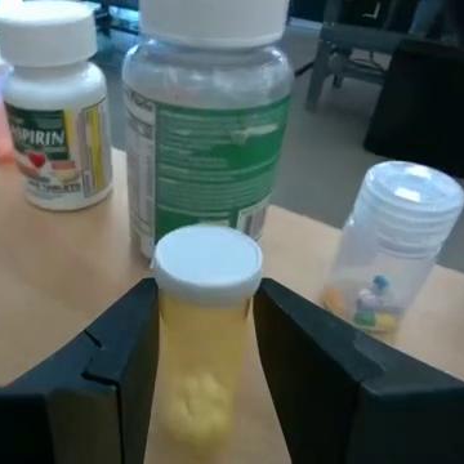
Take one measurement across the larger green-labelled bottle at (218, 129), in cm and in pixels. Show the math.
True span ~ 5.8 cm
Edge pixels: (126, 129), (285, 129)
Span in the image = 285 - 126 = 159 px
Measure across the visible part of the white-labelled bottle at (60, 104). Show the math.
True span ~ 4.8 cm
Edge pixels: (5, 114), (106, 97)
Span in the image = sqrt((106 - 5)**2 + (114 - 97)**2) = 102 px
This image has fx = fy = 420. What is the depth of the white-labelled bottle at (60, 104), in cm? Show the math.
Depth = focal length * true span / span in the image = 420 * 4.8 / 102 = 19.8 cm
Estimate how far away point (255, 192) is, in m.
0.159
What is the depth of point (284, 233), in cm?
21.9
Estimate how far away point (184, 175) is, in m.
0.149
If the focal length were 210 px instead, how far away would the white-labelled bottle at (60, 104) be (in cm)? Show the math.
Depth = focal length * true span / span in the image = 210 * 4.8 / 102 = 9.9 cm
